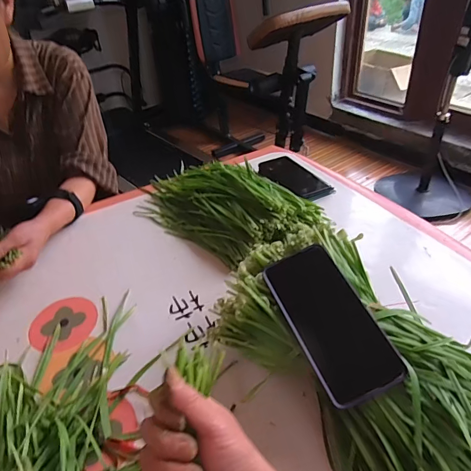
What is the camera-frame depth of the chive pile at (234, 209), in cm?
71.5
